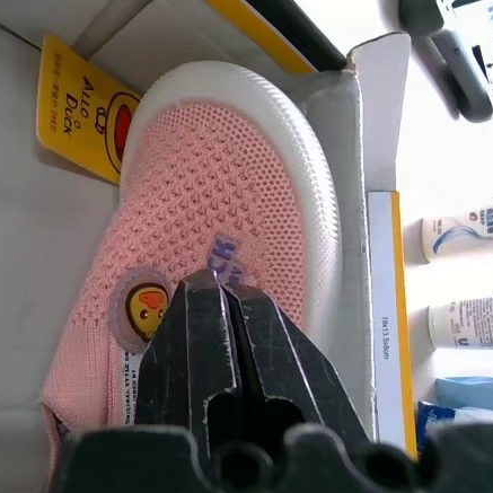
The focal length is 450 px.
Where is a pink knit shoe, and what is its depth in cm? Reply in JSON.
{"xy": [227, 186], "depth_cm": 13.1}
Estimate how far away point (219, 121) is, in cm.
13.3
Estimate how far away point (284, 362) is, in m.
0.069
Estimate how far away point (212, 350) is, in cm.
6.9
